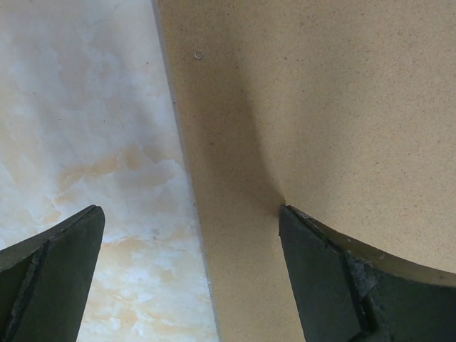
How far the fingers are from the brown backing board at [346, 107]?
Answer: ~0.082m
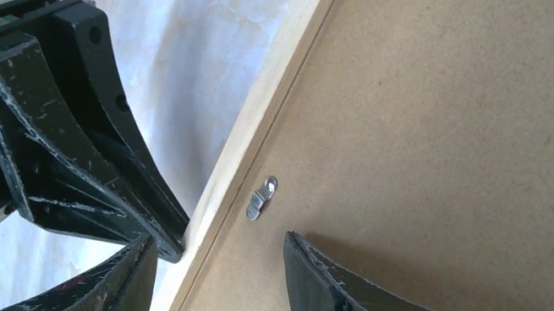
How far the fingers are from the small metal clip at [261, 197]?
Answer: ~0.032m
